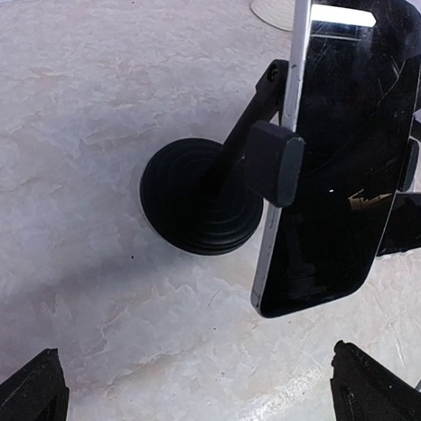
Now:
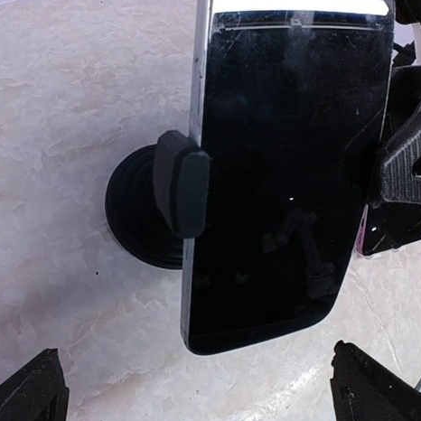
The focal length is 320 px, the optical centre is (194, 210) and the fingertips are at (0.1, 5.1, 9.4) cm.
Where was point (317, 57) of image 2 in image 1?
[372, 71]
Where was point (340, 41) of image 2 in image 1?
[387, 59]
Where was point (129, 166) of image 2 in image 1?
[163, 158]
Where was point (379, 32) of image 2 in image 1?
[412, 53]
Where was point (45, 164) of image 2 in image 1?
[83, 152]
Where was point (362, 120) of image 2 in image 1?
[398, 121]
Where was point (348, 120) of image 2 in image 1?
[389, 121]
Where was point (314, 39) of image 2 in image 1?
[371, 57]
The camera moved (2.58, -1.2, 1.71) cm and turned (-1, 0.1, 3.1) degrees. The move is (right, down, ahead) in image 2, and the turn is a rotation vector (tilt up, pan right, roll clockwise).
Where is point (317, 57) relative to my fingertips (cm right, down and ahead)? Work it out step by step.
Same point in image 1: (372, 71)
Lens distortion: too large to triangulate
Depth ≈ 8.1 cm
Right of the camera ≈ 3.6 cm
Down from the camera ≈ -4.5 cm
From the fingertips = (right, down, depth) - fingertips = (3.6, -4.5, 8.1) - (0.1, 5.1, 9.4) = (3.5, -9.6, -1.3) cm
Would the fingertips close on that exact spot? no
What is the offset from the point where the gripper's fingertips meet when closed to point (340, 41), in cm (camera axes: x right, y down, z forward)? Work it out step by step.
Same point in image 1: (387, 59)
Lens distortion: too large to triangulate
Depth ≈ 8.1 cm
Right of the camera ≈ 4.5 cm
Down from the camera ≈ -5.2 cm
From the fingertips = (right, down, depth) - fingertips = (4.5, -5.2, 8.1) - (0.1, 5.1, 9.4) = (4.4, -10.3, -1.3) cm
Would the fingertips close on that exact spot? no
